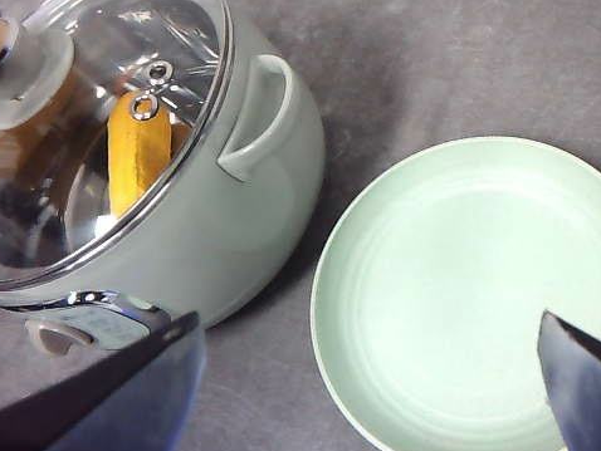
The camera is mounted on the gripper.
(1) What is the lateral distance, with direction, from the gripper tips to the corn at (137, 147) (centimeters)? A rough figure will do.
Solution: 16 cm to the left
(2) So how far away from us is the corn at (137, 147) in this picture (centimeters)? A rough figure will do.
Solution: Approximately 38 cm
